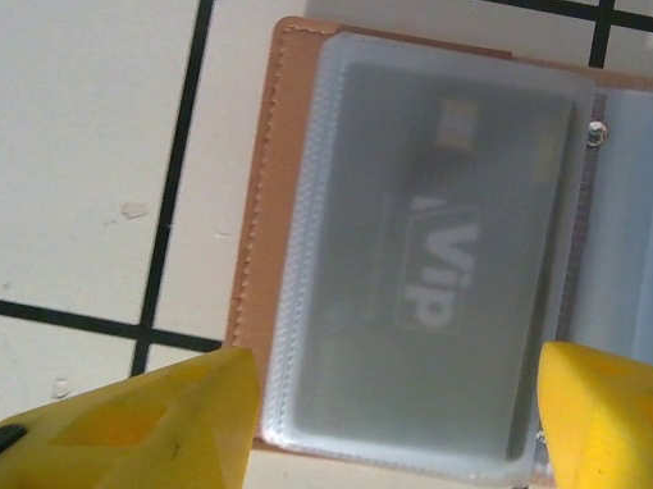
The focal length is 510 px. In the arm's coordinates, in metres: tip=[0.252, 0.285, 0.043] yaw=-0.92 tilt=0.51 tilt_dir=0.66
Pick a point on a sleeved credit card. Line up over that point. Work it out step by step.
Sleeved credit card: pixel (451, 257)
Spot straight below the gripper: (395, 341)
Gap right in the picture ≈ 0.013 m
Gap up in the picture ≈ 0.019 m
Picture right, in the arm's axes = (cos(yaw), sin(yaw)) = (cos(-0.92), sin(-0.92)) = (0.606, -0.796)
Picture up, in the arm's axes = (-sin(yaw), cos(yaw)) = (0.796, 0.606)
Move = gap right × picture right + gap up × picture up = 0.013 × (0.606, -0.796) + 0.019 × (0.796, 0.606) = (0.023, 0.001) m
Goal = tip + move = (0.252, 0.285) + (0.023, 0.001) = (0.275, 0.286) m
Distance to move = √(0.023² + 0.001²) = 0.023 m
Lined up before the move (within 0.02 m)? 0.023 ≥ 0.02, so no
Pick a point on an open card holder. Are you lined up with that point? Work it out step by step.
Open card holder: pixel (256, 233)
Spot straight below the gripper: (395, 341)
Gap right in the picture ≈ -0.033 m
Gap up in the picture ≈ 0.025 m
Picture right, in the arm's axes = (cos(yaw), sin(yaw)) = (cos(-0.92), sin(-0.92)) = (0.606, -0.796)
Picture up, in the arm's axes = (-sin(yaw), cos(yaw)) = (0.796, 0.606)
Move = gap right × picture right + gap up × picture up = -0.033 × (0.606, -0.796) + 0.025 × (0.796, 0.606) = (0.000, 0.041) m
Goal = tip + move = (0.252, 0.285) + (0.000, 0.041) = (0.252, 0.326) m
Distance to move = √(0.000² + 0.041²) = 0.041 m
Lined up (within 0.02 m)? 0.041 ≥ 0.02, so no
